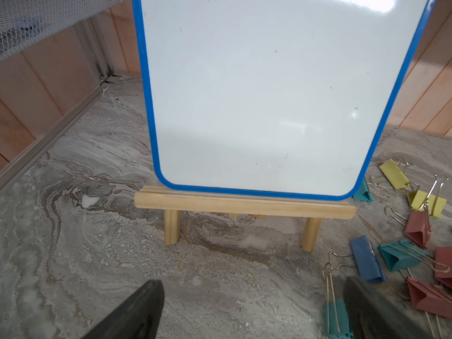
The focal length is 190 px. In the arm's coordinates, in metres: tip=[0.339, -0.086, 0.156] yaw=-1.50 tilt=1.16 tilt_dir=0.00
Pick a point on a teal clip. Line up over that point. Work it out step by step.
Teal clip: pixel (336, 333)
Spot straight below the gripper: (233, 316)
Gap right in the image ≈ 0.098 m
Gap up in the image ≈ -0.014 m
Image right, in the arm's axes = (cos(yaw), sin(yaw)) = (cos(-1.50), sin(-1.50)) = (0.071, -0.997)
Image up, in the arm's axes = (-sin(yaw), cos(yaw)) = (0.997, 0.071)
Move = gap right × image right + gap up × image up = 0.098 × (0.071, -0.997) + (-0.014) × (0.997, 0.071) = (-0.007, -0.099) m
Goal = tip + move = (0.339, -0.086) + (-0.007, -0.099) = (0.332, -0.185) m
Distance to move = √((-0.007)² + (-0.099)²) = 0.099 m
Lined up before the move (within 0.02 m)? 0.099 ≥ 0.02, so no
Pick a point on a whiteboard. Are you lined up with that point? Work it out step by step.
Whiteboard: pixel (272, 80)
Spot straight below the gripper: (233, 316)
Gap right in the image ≈ 0.010 m
Gap up in the image ≈ 0.132 m
Image right, in the arm's axes = (cos(yaw), sin(yaw)) = (cos(-1.50), sin(-1.50)) = (0.071, -0.997)
Image up, in the arm's axes = (-sin(yaw), cos(yaw)) = (0.997, 0.071)
Move = gap right × image right + gap up × image up = 0.010 × (0.071, -0.997) + 0.132 × (0.997, 0.071) = (0.132, -0.001) m
Goal = tip + move = (0.339, -0.086) + (0.132, -0.001) = (0.471, -0.087) m
Distance to move = √(0.132² + (-0.001)²) = 0.132 m
Lined up (within 0.02 m)? 0.132 ≥ 0.02, so no
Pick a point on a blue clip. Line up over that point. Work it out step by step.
Blue clip: pixel (368, 263)
Spot straight below the gripper: (233, 316)
Gap right in the image ≈ 0.167 m
Gap up in the image ≈ 0.053 m
Image right, in the arm's axes = (cos(yaw), sin(yaw)) = (cos(-1.50), sin(-1.50)) = (0.071, -0.997)
Image up, in the arm's axes = (-sin(yaw), cos(yaw)) = (0.997, 0.071)
Move = gap right × image right + gap up × image up = 0.167 × (0.071, -0.997) + 0.053 × (0.997, 0.071) = (0.065, -0.163) m
Goal = tip + move = (0.339, -0.086) + (0.065, -0.163) = (0.404, -0.249) m
Distance to move = √(0.065² + (-0.163)²) = 0.175 m
Lined up before the move (within 0.02 m)? 0.175 ≥ 0.02, so no
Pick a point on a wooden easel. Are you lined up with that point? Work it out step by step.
Wooden easel: pixel (154, 197)
Spot straight below the gripper: (233, 316)
Gap right in the image ≈ -0.084 m
Gap up in the image ≈ 0.076 m
Image right, in the arm's axes = (cos(yaw), sin(yaw)) = (cos(-1.50), sin(-1.50)) = (0.071, -0.997)
Image up, in the arm's axes = (-sin(yaw), cos(yaw)) = (0.997, 0.071)
Move = gap right × image right + gap up × image up = -0.084 × (0.071, -0.997) + 0.076 × (0.997, 0.071) = (0.070, 0.089) m
Goal = tip + move = (0.339, -0.086) + (0.070, 0.089) = (0.409, 0.003) m
Distance to move = √(0.070² + 0.089²) = 0.113 m
Lined up (within 0.02 m)? 0.113 ≥ 0.02, so no
